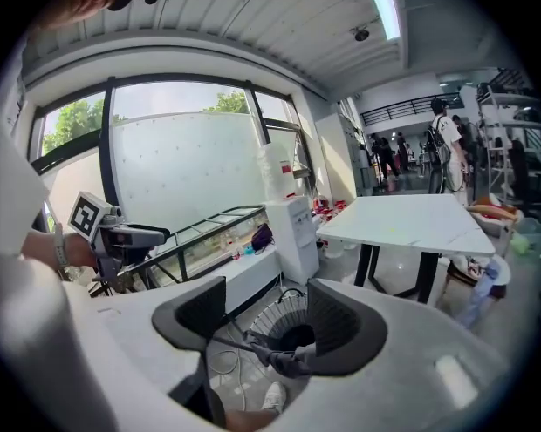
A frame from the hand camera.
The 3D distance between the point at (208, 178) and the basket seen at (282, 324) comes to 52 in.
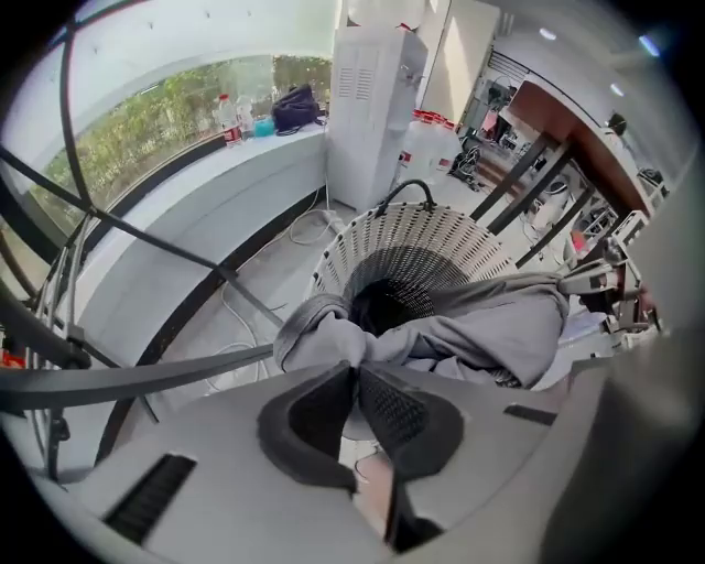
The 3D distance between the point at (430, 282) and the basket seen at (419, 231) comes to 7 in.
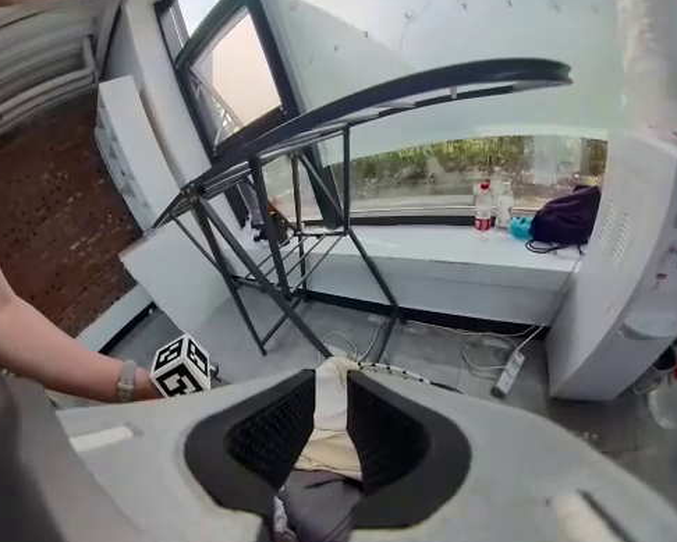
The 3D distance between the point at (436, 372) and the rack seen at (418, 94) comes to 36 in.
